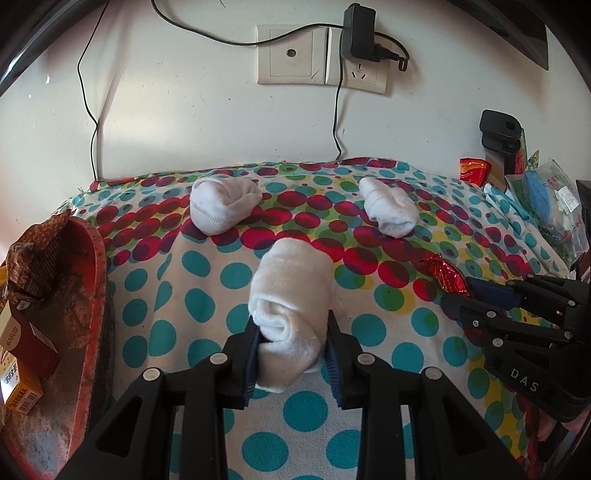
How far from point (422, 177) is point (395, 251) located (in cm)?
20.3

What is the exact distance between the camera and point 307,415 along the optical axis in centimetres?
10.1

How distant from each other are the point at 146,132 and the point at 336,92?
10.62 inches

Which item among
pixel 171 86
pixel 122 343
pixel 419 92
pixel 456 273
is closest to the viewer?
pixel 122 343

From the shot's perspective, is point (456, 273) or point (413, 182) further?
point (413, 182)

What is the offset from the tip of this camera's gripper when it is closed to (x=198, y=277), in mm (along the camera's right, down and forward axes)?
(-68, -18, 27)

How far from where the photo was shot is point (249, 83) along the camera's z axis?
22.1 cm

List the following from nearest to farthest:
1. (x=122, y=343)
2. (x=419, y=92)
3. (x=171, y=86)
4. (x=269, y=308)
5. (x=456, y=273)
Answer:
(x=269, y=308), (x=122, y=343), (x=456, y=273), (x=171, y=86), (x=419, y=92)

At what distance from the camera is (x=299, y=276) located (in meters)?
0.10

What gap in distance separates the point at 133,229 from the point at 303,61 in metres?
0.28

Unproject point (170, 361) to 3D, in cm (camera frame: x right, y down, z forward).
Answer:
(-6.8, 6.0, 10.4)

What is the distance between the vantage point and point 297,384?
0.12 meters

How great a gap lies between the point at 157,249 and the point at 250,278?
0.10 metres

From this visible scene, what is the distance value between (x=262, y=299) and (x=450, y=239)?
0.22m

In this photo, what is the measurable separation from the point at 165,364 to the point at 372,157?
0.36 meters

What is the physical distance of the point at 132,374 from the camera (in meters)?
0.11

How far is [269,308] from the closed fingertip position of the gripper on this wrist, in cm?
4.3

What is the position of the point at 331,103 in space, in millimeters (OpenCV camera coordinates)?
(53, -200, 249)

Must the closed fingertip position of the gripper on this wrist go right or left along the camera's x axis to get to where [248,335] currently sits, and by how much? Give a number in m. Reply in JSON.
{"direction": "left", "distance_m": 0.017}

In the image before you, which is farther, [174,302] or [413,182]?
[413,182]

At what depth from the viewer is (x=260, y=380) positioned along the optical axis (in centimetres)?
8.5

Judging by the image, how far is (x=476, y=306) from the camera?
0.11 meters

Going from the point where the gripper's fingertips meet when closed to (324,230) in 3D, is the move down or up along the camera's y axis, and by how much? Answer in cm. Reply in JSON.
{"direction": "up", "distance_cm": 5.7}

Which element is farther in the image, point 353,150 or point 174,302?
point 353,150

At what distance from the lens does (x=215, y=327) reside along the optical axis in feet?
0.45

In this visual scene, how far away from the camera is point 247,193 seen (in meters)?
0.19

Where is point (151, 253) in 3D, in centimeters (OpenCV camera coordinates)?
(-12.9, -0.2, 18.2)
